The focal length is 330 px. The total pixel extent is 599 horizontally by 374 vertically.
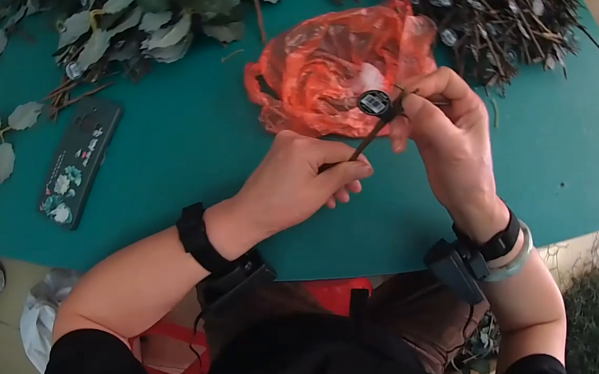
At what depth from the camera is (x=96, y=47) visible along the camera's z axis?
30.3 cm

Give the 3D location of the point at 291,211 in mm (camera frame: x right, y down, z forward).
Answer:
(-7, 19, 262)

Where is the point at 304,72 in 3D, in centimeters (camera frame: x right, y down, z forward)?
(0.6, -13.0, 35.4)

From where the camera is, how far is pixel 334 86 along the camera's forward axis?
1.157 feet

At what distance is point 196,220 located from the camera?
0.894 ft

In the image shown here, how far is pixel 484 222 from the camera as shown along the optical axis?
239mm

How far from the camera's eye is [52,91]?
1.139ft

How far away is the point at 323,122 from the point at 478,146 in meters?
0.164

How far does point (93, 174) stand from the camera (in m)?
0.321

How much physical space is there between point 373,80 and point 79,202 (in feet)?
1.215

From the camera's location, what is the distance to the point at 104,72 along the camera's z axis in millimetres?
353

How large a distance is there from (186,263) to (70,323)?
138 mm

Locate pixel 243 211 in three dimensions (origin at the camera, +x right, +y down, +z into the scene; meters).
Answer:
(-0.046, 0.020, 0.263)

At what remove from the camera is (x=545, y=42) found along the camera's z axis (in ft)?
1.126

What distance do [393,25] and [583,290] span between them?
4.599 ft

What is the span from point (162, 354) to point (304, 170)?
1.030m

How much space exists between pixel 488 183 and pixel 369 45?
0.729 ft

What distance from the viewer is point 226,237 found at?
0.260 metres
